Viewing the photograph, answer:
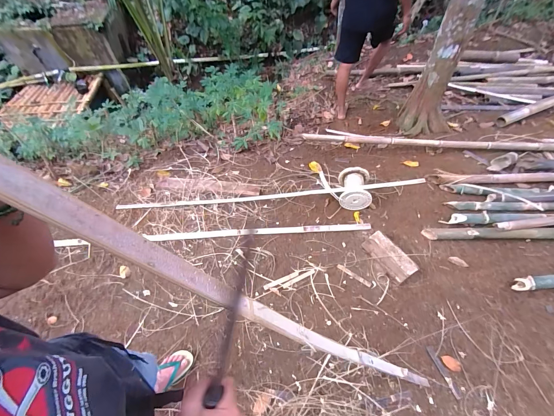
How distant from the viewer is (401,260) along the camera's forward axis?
1.45 metres

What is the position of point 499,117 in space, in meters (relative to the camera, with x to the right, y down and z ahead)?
(1.792, -0.725, 2.195)

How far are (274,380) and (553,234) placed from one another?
69.29 inches

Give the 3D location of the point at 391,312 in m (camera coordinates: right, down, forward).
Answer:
(0.589, 0.533, 1.400)

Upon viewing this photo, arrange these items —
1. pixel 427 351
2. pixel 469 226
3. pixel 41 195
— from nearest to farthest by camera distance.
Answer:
pixel 41 195
pixel 427 351
pixel 469 226

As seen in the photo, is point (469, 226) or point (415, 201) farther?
point (415, 201)

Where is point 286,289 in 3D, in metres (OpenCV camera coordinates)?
(0.051, 0.440, 1.471)

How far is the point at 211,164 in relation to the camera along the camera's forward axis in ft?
6.84

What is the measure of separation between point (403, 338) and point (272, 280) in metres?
0.70

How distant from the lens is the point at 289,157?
2.11 m

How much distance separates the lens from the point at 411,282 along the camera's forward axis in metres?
1.49

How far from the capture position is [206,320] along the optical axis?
4.511ft

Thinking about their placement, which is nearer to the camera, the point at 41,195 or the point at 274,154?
the point at 41,195

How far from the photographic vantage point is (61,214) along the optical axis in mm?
208

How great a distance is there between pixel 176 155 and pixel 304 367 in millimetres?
1680

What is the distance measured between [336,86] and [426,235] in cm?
142.3

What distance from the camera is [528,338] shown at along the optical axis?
1.32m

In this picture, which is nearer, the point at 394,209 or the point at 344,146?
the point at 394,209

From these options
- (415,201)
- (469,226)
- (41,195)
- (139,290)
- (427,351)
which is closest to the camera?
(41,195)

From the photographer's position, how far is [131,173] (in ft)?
6.46

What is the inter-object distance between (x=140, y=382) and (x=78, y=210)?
435 millimetres

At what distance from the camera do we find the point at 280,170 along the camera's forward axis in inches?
77.32

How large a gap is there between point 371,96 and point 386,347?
209.3 cm
